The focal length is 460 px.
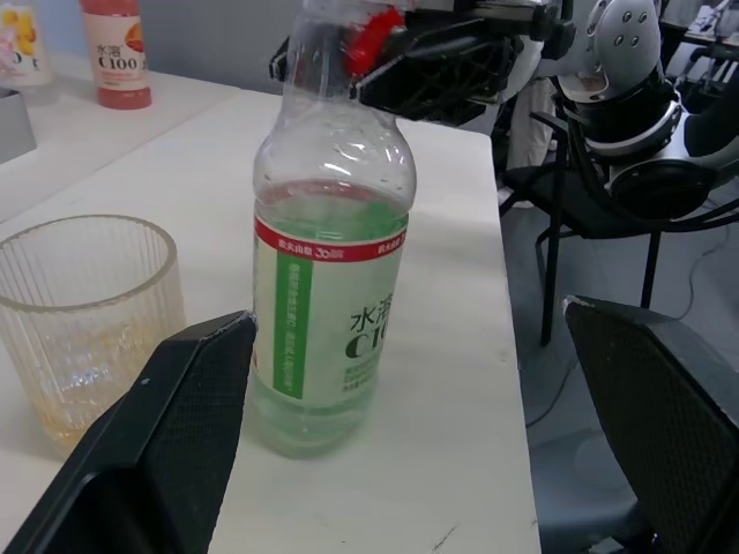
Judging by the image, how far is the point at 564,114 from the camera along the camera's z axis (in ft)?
1.036

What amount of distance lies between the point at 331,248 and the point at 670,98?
0.261 meters

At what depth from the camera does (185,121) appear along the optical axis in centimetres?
56.9

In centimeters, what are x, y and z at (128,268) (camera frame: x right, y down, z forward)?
(-10.9, -0.3, 20.6)

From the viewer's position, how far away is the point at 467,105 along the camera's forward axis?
0.572ft

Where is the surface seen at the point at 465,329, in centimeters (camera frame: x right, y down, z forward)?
(6.9, 3.8, 32.0)

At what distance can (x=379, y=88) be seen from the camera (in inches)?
5.78

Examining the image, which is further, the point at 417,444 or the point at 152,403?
the point at 417,444

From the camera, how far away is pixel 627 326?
7.7 centimetres

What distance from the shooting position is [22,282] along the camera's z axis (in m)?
0.177

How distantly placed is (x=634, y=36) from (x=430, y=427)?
244 mm

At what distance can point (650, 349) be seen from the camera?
0.071 metres

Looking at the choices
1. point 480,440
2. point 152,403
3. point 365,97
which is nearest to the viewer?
point 152,403

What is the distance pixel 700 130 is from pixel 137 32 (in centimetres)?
58.1

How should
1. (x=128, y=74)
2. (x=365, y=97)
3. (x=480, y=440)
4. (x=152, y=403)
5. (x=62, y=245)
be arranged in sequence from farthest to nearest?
(x=128, y=74) → (x=480, y=440) → (x=62, y=245) → (x=365, y=97) → (x=152, y=403)

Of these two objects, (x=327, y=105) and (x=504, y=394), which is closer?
(x=327, y=105)

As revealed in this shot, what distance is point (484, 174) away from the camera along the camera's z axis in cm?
56.0

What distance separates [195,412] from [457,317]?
277mm

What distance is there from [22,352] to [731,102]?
0.385 m

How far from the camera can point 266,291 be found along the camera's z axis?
0.600 ft

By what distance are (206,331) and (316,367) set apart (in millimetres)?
116

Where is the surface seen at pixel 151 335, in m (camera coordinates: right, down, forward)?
(-0.084, 0.023, 0.176)

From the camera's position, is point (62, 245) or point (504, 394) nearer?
point (62, 245)
